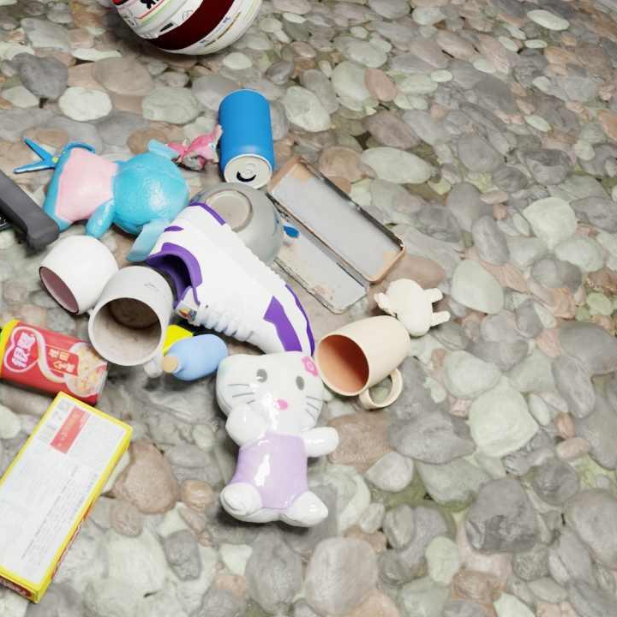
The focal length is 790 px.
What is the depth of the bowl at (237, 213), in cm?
104.4
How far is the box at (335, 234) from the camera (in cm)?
110.0
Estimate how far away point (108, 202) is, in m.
1.000
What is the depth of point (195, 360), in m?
0.869
